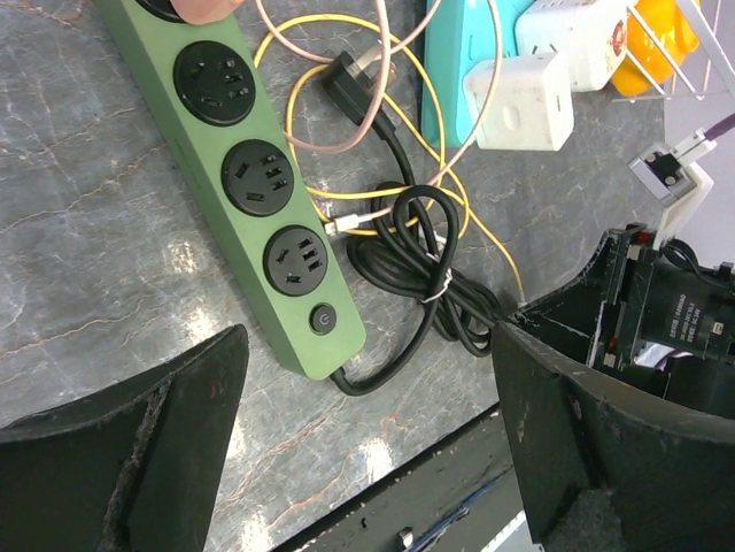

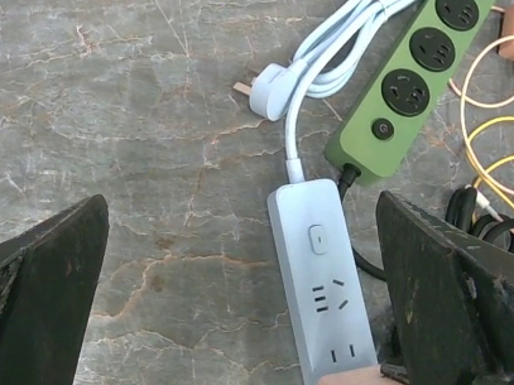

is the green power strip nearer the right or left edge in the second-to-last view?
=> Left.
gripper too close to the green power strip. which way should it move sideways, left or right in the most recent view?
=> Left.
